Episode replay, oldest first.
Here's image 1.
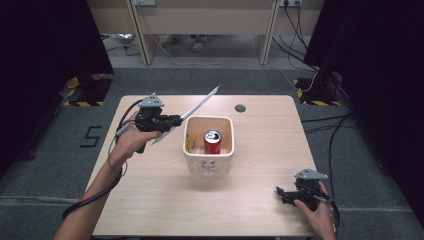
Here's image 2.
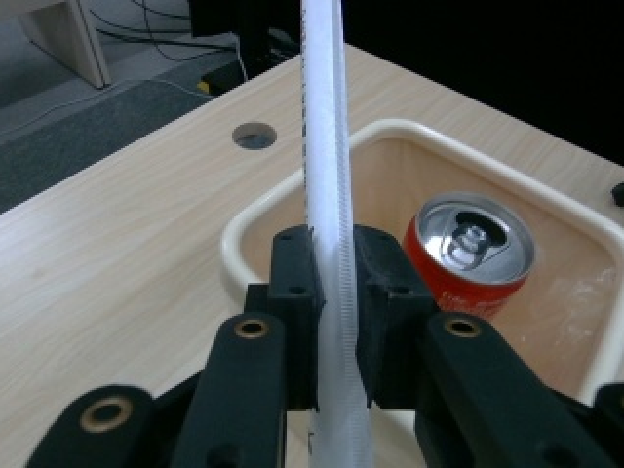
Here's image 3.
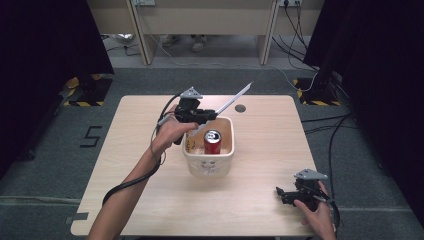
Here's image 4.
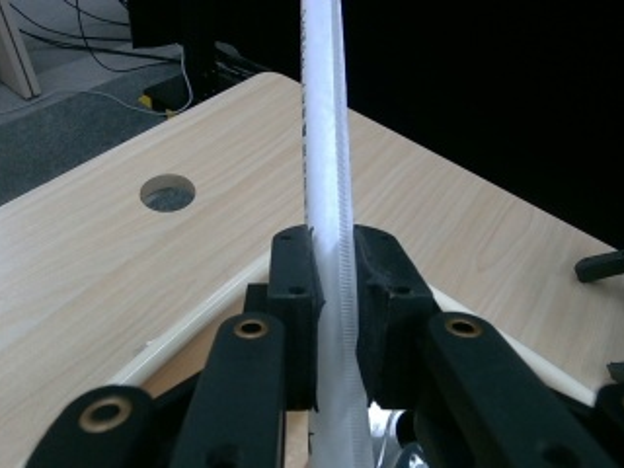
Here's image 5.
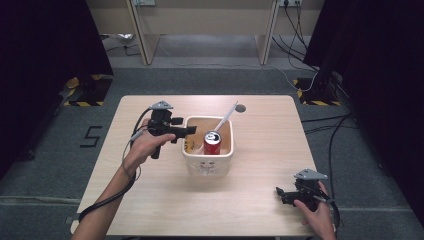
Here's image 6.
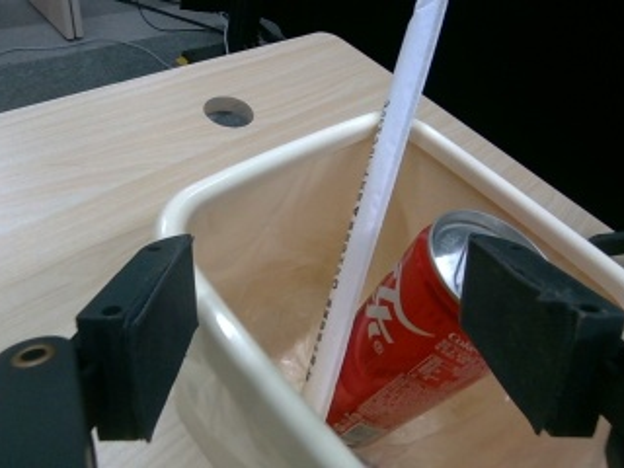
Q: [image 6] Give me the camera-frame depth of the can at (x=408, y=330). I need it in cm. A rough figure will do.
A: around 16 centimeters
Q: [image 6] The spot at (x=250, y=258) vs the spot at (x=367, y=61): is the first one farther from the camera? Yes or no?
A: no
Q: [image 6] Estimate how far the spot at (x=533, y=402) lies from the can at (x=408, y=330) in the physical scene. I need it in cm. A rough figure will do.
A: around 8 centimeters
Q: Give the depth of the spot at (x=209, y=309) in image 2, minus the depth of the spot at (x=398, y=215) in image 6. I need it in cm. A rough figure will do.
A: 8 centimeters
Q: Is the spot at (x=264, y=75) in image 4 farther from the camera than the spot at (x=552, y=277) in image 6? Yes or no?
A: yes
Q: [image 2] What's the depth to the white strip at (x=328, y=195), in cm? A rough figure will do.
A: around 10 centimeters
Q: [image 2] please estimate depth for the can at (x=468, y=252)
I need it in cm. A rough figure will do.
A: around 19 centimeters
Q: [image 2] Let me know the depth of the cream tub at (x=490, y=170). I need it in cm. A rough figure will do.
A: around 24 centimeters
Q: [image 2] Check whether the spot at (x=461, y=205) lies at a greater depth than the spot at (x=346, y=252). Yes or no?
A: yes
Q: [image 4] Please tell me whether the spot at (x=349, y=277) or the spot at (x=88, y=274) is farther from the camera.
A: the spot at (x=88, y=274)
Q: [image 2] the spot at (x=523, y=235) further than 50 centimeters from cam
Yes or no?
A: no
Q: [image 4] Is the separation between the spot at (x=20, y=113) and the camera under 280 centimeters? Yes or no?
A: yes
